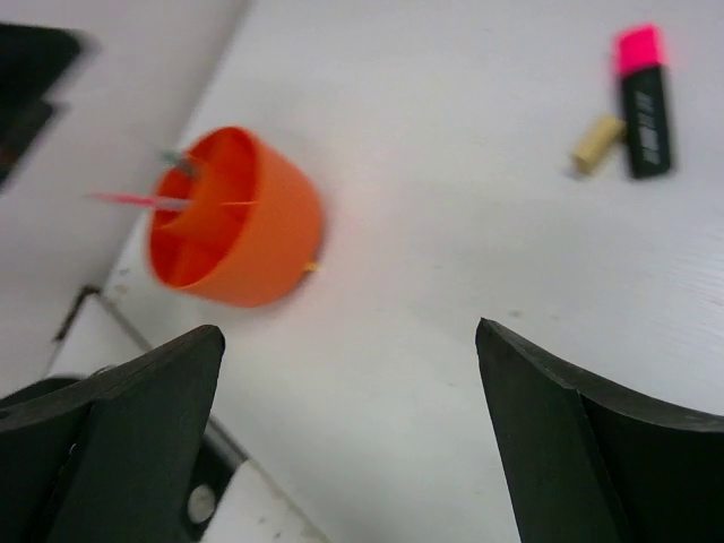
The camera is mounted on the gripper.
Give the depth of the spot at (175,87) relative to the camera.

Its depth is about 25 inches.

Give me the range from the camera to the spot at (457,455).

Somewhere near 11 inches.

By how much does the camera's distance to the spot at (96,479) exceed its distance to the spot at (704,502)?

1 inch more distance.

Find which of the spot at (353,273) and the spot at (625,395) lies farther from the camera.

I think the spot at (353,273).

